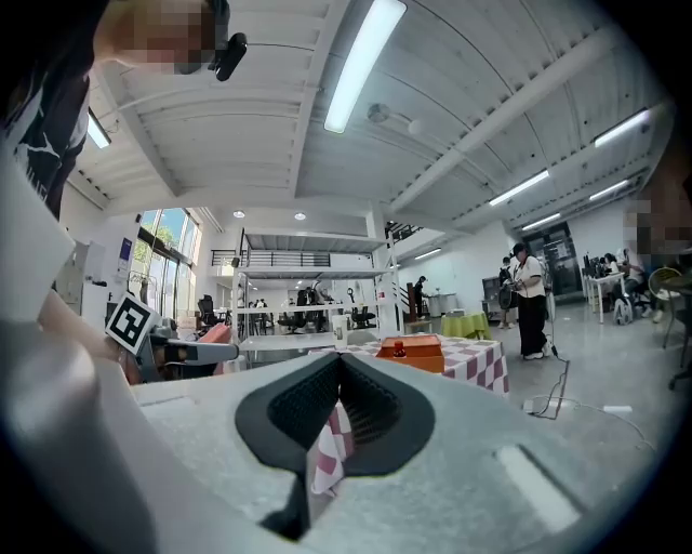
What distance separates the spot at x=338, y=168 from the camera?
Roughly 2.129 metres.
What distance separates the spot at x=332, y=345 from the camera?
Roughly 1.599 metres.
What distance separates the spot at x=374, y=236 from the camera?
Roughly 2.774 metres.
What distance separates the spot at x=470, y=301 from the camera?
Roughly 4.033 metres.
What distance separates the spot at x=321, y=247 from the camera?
Roughly 2.348 metres.
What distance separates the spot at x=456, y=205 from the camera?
Roughly 3.076 metres.
